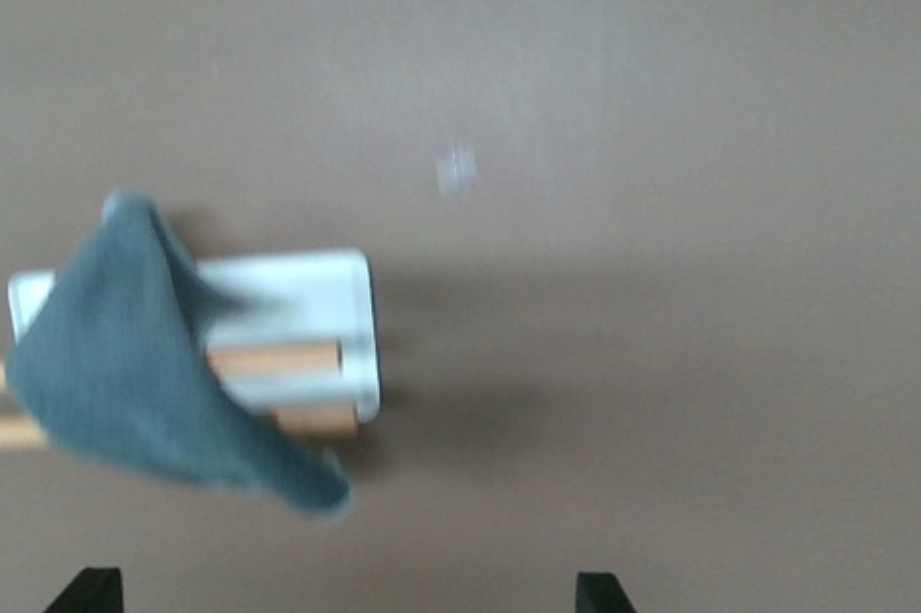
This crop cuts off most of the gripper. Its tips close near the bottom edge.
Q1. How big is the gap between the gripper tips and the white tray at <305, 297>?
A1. approximately 33.8 cm

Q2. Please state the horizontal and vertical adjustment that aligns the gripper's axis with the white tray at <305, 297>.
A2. 5.2 cm to the left, 3.2 cm up

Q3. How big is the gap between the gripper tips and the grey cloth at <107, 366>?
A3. approximately 24.4 cm

